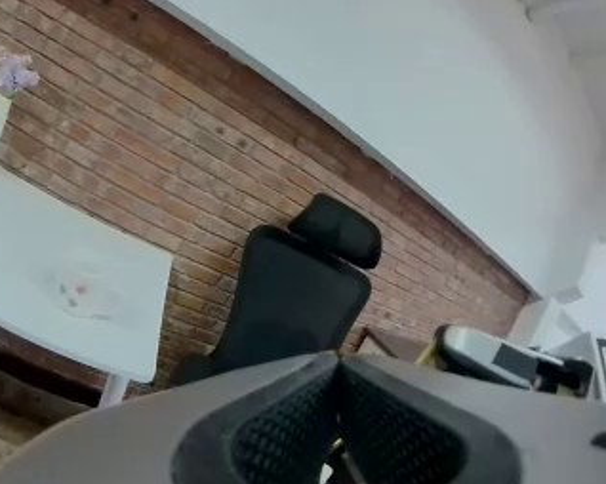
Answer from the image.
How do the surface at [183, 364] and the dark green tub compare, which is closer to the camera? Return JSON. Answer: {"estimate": null}
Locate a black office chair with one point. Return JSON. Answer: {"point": [292, 298]}
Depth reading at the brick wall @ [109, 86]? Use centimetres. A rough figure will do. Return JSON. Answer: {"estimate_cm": 77}
